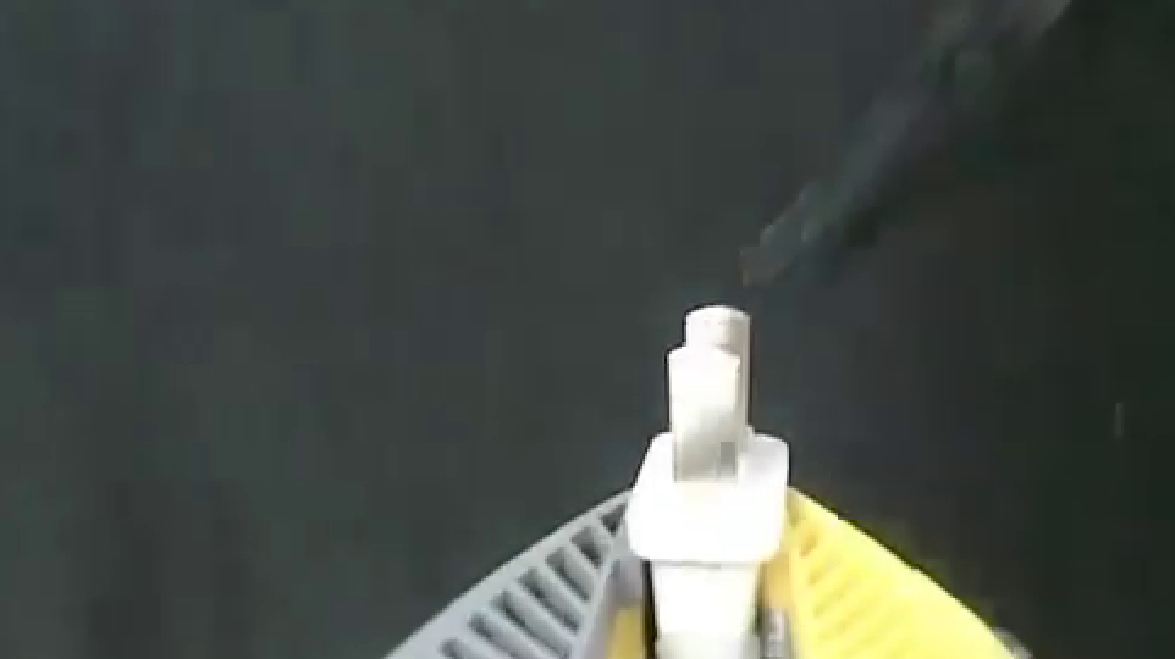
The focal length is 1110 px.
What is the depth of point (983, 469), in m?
0.288
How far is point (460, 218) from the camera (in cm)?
27.1
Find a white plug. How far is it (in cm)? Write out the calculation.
Position in the image: (707, 499)
Edges: (637, 554), (760, 574)
Size in pixels = √((760 − 637)² + (574 − 554)²) = 125 px
True size ≈ 1.4 cm
Depth = focal length × true size ÷ size in pixels = 1110 × 1.4 ÷ 125 = 12.4 cm
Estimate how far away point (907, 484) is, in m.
0.286
